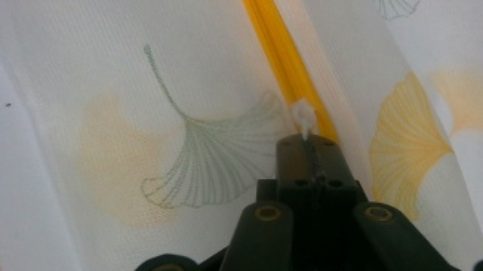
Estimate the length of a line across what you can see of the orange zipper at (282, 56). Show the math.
Real size: about 1.3 cm
Endpoints: (269, 63), (297, 50)
Apparent size = sqrt((297 - 269)^2 + (63 - 50)^2) = 31 px
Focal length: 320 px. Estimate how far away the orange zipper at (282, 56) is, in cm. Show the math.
Distance = focal length * real size / apparent size = 320 * 1.3 / 31 = 13.4 cm
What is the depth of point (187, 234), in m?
0.126
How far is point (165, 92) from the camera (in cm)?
13.4
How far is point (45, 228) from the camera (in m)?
0.120
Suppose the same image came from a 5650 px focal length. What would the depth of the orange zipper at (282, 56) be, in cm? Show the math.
Distance = focal length * real size / apparent size = 5650 * 1.3 / 31 = 236.9 cm
